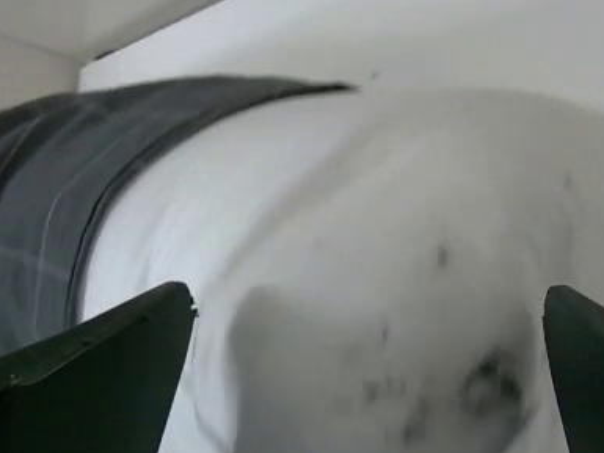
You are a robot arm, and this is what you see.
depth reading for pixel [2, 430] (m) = 0.084
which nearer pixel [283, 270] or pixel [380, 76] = pixel [283, 270]
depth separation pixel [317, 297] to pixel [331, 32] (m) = 0.420
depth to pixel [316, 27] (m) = 0.593
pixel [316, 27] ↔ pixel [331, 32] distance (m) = 0.024
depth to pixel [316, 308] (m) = 0.153
